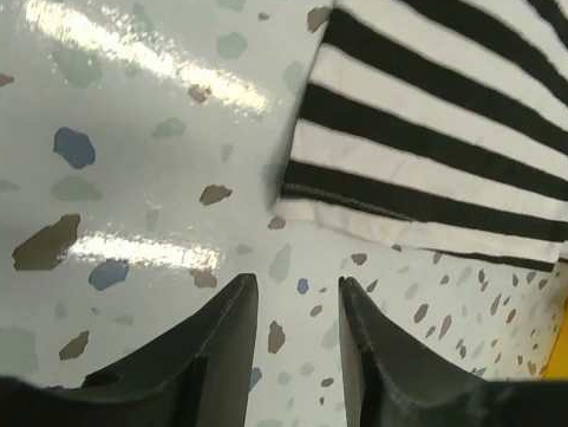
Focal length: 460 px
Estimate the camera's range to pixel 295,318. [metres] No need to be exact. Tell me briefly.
Looks like 0.25 m.

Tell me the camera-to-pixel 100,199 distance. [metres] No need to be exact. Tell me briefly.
It's 0.18 m away.

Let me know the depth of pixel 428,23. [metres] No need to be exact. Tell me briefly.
Estimated at 0.26 m.

